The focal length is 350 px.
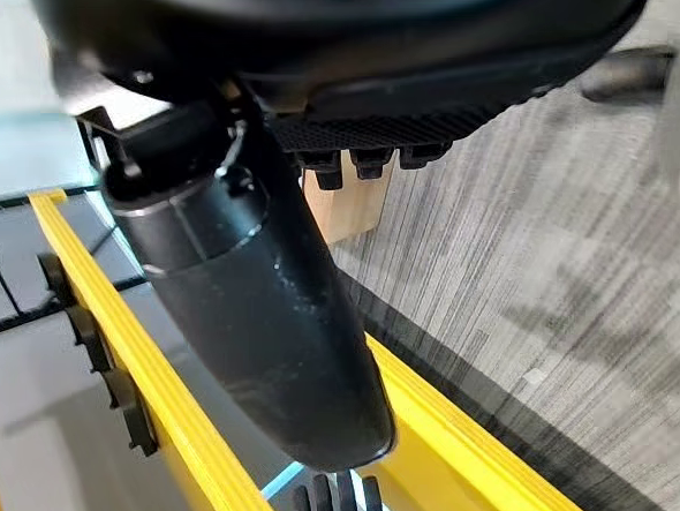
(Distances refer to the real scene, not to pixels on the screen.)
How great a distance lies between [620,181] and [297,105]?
69.2cm

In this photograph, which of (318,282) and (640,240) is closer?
(318,282)

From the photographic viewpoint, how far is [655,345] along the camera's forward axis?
23.60 inches

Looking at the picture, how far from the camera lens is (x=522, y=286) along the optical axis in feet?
2.414

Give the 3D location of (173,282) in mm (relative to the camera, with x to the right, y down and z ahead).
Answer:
(-30, 5, 63)

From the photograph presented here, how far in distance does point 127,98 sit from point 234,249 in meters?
0.027

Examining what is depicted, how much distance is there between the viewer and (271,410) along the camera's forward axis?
3.22 inches

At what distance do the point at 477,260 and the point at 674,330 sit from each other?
0.341 meters

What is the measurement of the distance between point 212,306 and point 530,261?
761mm

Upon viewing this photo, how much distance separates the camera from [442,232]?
0.836m

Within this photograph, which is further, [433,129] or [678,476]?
[678,476]

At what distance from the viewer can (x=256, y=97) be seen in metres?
0.060

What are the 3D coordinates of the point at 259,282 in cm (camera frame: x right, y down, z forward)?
(-1.5, 0.5, 6.6)

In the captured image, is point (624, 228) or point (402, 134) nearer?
point (402, 134)

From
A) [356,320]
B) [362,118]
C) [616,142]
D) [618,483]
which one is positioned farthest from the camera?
[618,483]

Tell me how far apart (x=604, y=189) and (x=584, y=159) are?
0.059 m

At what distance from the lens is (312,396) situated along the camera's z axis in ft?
0.269

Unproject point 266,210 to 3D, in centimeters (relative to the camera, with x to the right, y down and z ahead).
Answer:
(-1.4, -0.8, 6.4)

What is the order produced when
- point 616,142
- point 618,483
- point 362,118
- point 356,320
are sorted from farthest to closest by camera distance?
point 618,483
point 616,142
point 356,320
point 362,118

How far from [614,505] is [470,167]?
77.5cm

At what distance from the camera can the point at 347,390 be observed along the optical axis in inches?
3.42

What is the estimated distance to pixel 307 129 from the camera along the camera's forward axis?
73 mm

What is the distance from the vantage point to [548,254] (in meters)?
0.684
